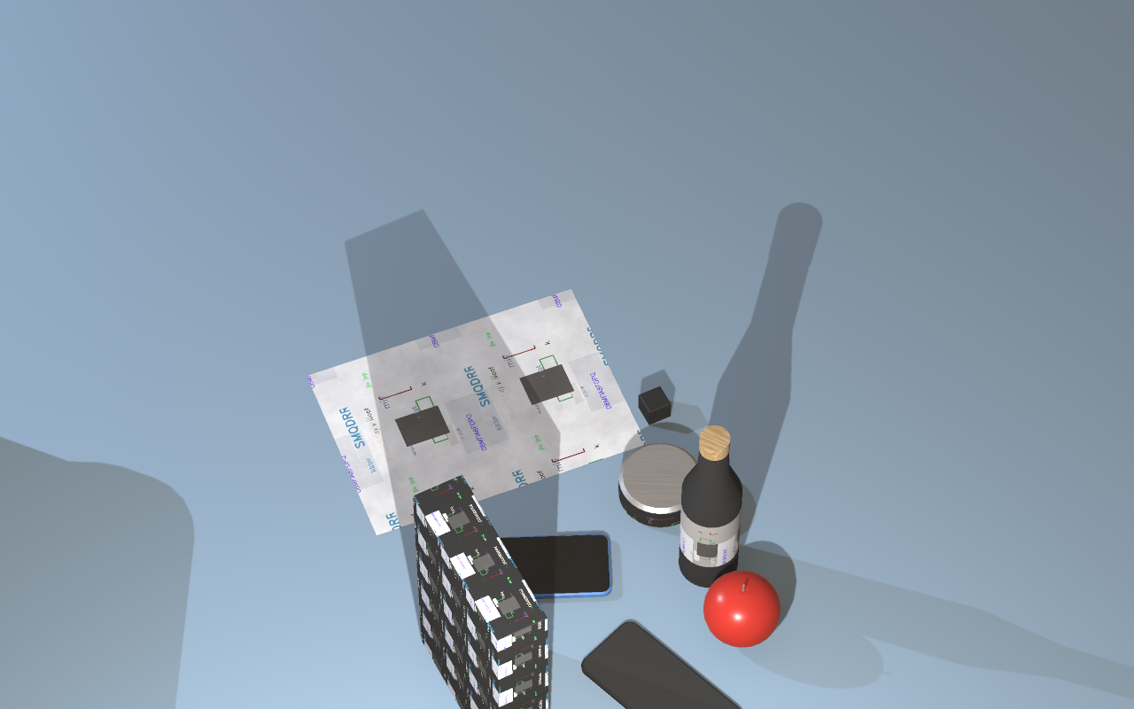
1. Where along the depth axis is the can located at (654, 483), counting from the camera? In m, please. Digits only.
4.22
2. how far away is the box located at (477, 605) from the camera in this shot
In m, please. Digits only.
3.87
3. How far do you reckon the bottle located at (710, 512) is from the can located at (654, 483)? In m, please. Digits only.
0.16
